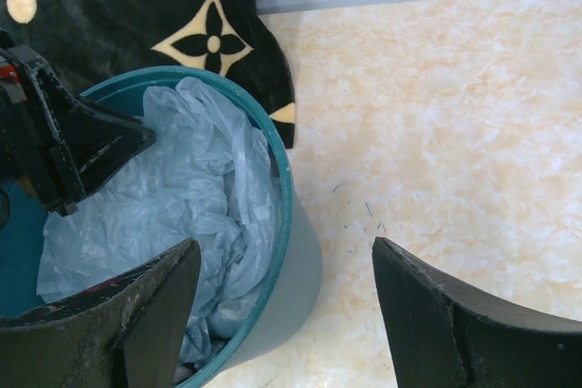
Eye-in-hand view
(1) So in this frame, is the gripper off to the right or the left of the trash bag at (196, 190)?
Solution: right
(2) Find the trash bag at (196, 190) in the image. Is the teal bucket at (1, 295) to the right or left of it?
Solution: left
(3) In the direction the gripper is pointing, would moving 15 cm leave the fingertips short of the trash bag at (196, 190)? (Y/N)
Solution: N
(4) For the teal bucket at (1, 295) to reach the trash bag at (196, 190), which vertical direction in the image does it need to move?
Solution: up
